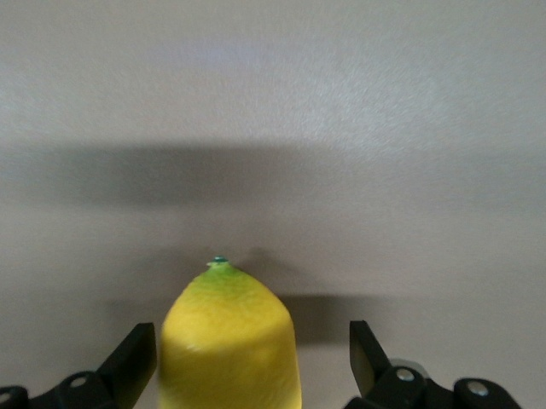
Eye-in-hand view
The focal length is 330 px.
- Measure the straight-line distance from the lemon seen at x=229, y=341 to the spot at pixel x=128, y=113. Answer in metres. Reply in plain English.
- roughly 0.109 m
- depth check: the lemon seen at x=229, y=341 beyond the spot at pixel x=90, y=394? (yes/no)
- yes
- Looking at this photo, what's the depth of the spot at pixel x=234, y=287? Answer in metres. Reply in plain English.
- Estimated at 0.136 m.
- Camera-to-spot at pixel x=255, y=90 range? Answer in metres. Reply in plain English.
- It's 0.149 m away.
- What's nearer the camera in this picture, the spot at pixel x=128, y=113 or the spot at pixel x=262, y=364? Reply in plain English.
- The spot at pixel x=262, y=364 is closest.
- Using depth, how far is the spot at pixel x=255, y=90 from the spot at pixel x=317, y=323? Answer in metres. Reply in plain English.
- I'd say 0.119 m.
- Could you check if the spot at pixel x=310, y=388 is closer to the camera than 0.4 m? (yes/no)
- yes
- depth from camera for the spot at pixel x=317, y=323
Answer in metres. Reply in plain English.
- I'd say 0.171 m.
